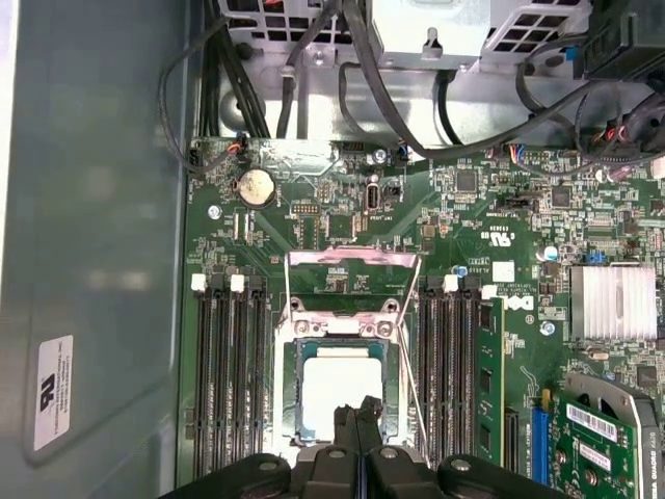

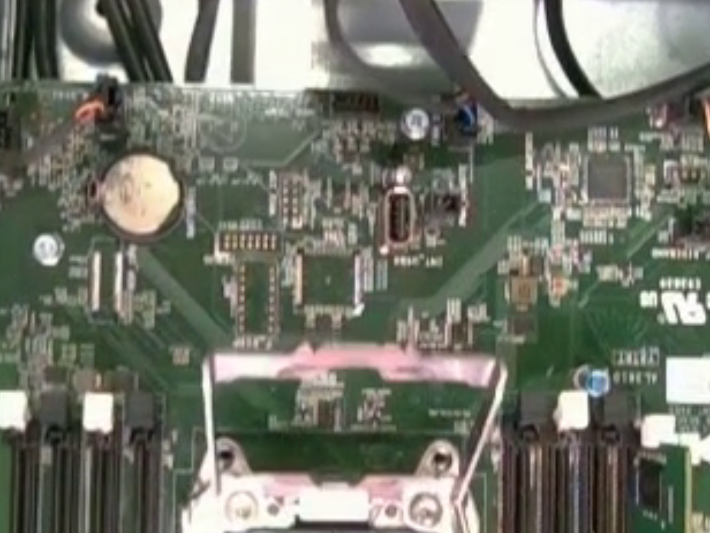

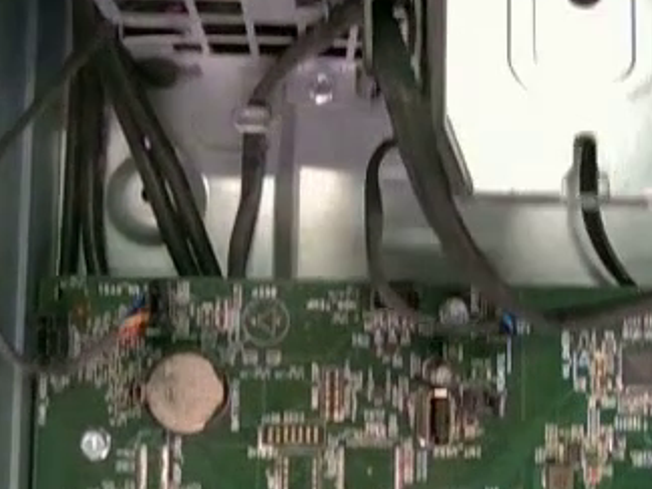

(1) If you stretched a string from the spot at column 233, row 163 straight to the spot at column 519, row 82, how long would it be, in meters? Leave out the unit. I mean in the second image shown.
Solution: 0.085
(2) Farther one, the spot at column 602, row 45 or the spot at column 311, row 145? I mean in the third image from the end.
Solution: spot at column 311, row 145
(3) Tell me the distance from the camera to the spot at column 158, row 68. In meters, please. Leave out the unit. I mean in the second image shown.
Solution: 0.251
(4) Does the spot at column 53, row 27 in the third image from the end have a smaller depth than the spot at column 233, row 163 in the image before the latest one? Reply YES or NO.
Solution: YES
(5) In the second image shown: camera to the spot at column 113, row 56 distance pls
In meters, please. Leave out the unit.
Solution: 0.254
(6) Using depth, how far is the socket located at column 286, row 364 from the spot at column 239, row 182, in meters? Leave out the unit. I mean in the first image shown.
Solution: 0.106
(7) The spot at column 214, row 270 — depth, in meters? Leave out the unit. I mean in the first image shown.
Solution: 0.235
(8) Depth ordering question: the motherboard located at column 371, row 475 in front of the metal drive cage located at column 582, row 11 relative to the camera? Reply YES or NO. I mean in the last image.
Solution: NO
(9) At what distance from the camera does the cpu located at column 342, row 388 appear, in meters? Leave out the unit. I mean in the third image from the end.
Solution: 0.226
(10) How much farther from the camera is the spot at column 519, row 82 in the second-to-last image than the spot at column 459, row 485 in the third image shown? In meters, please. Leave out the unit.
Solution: 0.053
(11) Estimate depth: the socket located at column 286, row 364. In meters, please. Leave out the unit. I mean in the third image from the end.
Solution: 0.232
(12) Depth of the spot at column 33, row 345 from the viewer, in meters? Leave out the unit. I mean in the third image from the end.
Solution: 0.111
